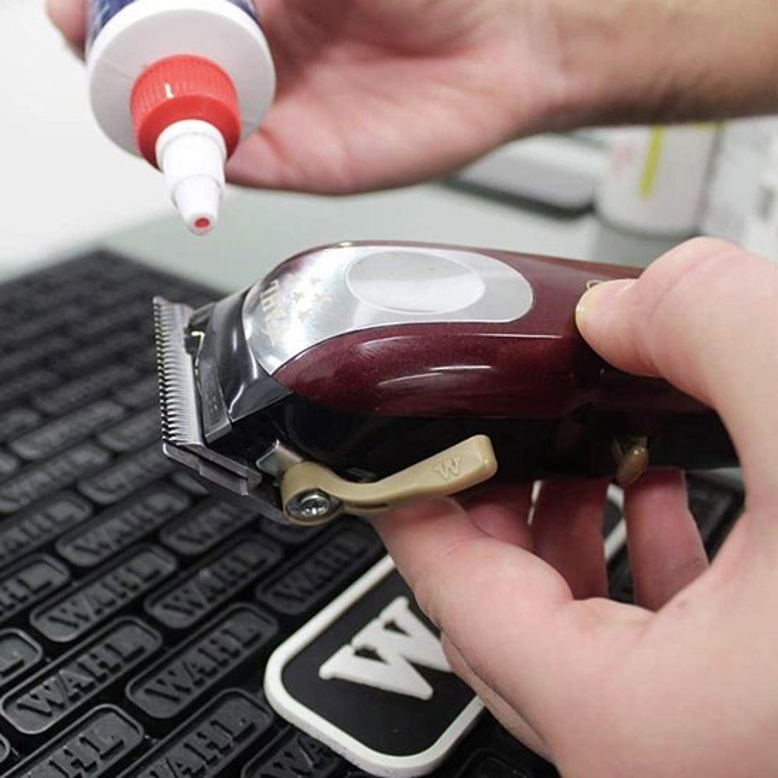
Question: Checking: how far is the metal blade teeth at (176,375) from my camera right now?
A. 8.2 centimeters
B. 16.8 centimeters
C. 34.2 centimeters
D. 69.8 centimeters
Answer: C

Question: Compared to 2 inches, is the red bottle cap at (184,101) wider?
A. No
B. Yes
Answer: A

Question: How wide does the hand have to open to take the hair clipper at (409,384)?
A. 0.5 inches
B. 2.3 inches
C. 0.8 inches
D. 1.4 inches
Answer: B

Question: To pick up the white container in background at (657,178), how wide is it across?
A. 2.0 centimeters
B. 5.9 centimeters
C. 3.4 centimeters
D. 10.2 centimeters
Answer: B

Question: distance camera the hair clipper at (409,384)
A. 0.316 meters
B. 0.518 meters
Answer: A

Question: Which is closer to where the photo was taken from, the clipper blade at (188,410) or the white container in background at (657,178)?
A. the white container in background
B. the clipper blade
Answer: B

